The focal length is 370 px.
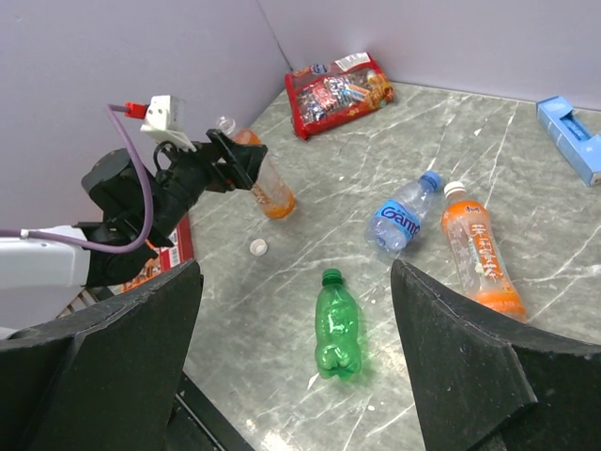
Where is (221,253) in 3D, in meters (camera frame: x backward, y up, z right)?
(-0.704, -0.057, -0.164)

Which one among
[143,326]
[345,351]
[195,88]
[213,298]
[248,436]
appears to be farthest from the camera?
[195,88]

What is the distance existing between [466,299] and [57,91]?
2.444 ft

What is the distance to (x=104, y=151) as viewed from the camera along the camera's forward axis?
28.03 inches

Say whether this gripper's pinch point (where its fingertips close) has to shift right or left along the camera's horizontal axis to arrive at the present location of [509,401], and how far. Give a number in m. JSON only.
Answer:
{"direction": "right", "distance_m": 0.038}

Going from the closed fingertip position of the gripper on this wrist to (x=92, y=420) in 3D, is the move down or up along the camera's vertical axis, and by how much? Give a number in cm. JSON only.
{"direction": "down", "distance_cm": 2.3}

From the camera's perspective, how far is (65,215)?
69.9 cm

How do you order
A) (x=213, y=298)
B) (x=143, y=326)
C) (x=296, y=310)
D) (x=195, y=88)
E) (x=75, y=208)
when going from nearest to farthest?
(x=143, y=326)
(x=296, y=310)
(x=213, y=298)
(x=75, y=208)
(x=195, y=88)

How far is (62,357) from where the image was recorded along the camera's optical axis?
0.220 feet

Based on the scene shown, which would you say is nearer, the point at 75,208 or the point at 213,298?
the point at 213,298

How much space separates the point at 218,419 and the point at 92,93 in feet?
1.953

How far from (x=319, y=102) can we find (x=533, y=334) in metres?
0.756

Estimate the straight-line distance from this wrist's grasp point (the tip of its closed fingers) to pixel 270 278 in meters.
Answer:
0.489

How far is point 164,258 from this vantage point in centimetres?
69.2

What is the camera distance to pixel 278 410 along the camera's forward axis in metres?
0.502

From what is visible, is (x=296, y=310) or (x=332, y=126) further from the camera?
(x=332, y=126)

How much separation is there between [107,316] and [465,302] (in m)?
0.090

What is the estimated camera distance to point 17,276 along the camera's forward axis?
0.385m

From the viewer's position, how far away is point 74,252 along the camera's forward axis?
412 mm

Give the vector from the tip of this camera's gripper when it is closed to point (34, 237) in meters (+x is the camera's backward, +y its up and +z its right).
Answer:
(-0.245, 0.004, -0.290)

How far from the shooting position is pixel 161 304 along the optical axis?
0.110 m

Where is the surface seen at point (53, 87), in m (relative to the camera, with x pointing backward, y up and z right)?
(-0.618, 0.229, -0.429)

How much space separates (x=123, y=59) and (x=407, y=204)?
0.580 m

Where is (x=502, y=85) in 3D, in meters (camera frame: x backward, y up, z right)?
(-0.667, 0.250, 0.356)

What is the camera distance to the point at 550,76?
60.0 centimetres

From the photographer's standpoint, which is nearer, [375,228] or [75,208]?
[375,228]

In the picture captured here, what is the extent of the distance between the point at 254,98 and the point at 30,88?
0.475m
